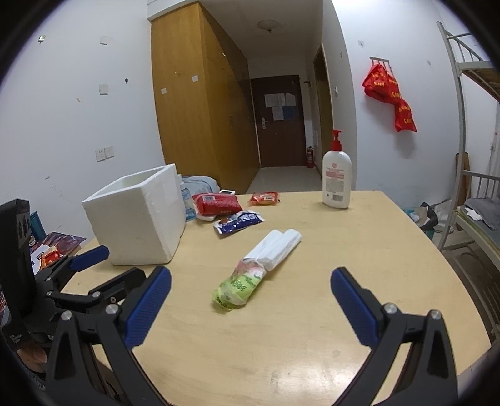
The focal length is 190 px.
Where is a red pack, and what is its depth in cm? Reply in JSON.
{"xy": [217, 203], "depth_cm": 47.0}
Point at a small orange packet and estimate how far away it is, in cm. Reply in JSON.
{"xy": [264, 197], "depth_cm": 53.7}
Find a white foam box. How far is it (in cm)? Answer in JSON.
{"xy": [137, 215], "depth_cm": 29.2}
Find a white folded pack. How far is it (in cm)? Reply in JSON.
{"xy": [277, 248], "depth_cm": 30.0}
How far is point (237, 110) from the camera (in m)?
2.47
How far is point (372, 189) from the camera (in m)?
1.46
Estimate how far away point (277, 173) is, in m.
3.66
